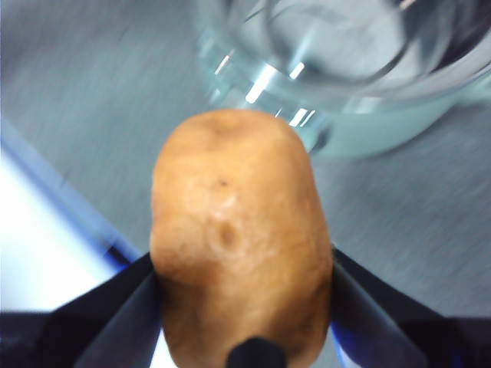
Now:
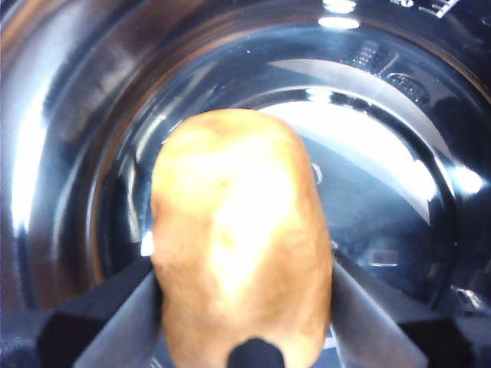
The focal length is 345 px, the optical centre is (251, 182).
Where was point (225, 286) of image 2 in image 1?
moved
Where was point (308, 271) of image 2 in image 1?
moved
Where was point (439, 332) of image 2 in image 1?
on the gripper
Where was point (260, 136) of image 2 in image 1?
moved
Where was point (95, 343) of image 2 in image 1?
on the gripper
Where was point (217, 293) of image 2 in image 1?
moved
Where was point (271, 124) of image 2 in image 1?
moved
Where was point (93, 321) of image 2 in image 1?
on the gripper
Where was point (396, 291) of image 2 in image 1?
on the gripper
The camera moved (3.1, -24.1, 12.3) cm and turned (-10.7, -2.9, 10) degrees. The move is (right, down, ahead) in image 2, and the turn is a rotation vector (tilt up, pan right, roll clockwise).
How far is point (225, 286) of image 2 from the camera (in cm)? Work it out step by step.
Match in image 1: it moved, so can't triangulate
Depth by eye ≈ 8.4 cm
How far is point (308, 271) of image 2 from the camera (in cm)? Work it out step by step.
Match in image 1: it moved, so can't triangulate
Depth by eye ≈ 9.1 cm
